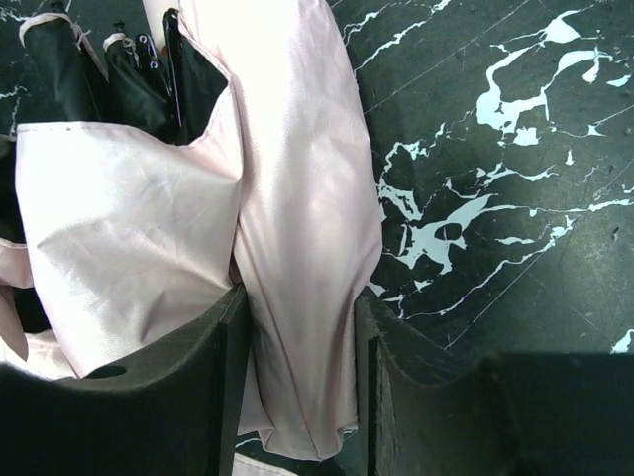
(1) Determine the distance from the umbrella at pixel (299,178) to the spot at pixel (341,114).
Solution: About 1.0 inches
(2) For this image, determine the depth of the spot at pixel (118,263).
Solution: About 4.4 inches
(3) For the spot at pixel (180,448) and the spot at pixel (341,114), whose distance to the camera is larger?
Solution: The spot at pixel (341,114)
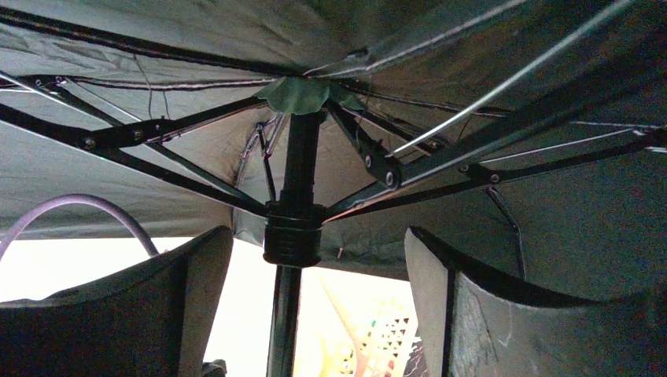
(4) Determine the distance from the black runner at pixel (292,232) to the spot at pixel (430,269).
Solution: About 2.8 inches
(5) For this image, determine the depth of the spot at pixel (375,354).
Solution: About 22.6 inches
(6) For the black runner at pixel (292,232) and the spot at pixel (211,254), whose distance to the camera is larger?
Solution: The black runner at pixel (292,232)
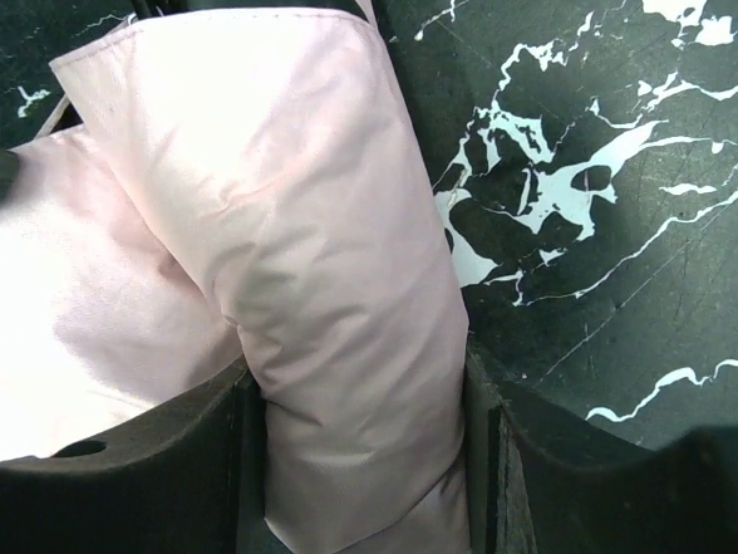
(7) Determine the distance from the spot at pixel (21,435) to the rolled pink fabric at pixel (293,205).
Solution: About 3.5 inches
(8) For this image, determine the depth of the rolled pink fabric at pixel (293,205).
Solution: About 4.0 inches
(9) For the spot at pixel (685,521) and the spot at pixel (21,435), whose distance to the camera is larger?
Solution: The spot at pixel (21,435)
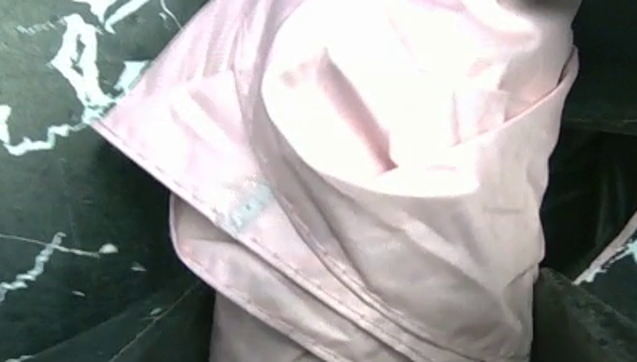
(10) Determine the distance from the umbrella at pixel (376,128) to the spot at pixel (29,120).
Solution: About 3.0 inches
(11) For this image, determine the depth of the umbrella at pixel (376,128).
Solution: About 4.0 inches
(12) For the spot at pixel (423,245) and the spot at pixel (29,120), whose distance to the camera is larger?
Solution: The spot at pixel (29,120)
